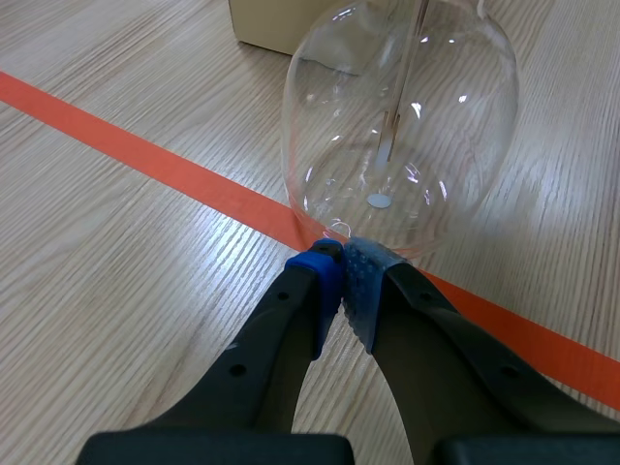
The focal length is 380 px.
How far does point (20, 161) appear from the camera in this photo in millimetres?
214

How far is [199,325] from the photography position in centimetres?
16.6

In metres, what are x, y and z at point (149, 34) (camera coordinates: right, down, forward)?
(-0.120, -0.151, 0.276)

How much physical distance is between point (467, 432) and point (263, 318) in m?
0.044

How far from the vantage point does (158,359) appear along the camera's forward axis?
0.158 meters

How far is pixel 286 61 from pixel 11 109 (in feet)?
0.579

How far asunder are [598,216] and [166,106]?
0.827 ft

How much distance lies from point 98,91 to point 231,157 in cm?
11.0

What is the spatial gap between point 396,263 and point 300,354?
3.5 centimetres

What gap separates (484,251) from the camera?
18.3 cm

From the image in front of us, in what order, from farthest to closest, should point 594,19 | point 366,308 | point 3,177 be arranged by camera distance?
point 594,19, point 3,177, point 366,308

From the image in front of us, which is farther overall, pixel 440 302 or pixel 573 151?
pixel 573 151

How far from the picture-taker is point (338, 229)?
18.2cm

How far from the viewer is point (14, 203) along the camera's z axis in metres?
0.199

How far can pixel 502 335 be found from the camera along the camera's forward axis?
16.2 cm

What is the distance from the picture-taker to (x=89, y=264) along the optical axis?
181 millimetres

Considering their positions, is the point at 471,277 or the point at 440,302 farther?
the point at 471,277

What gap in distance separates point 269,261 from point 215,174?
63 mm

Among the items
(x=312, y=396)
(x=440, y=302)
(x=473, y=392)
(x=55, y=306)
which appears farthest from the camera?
(x=55, y=306)

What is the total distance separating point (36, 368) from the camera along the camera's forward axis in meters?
0.157

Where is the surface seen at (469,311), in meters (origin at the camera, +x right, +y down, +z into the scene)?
(0.069, 0.031, 0.167)

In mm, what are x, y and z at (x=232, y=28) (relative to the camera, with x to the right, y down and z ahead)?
(-59, -156, 278)
